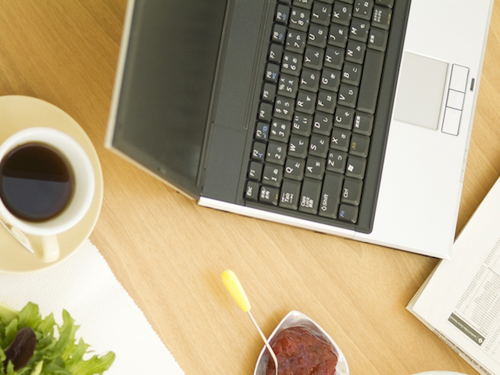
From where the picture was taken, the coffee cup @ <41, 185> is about 647 mm away.
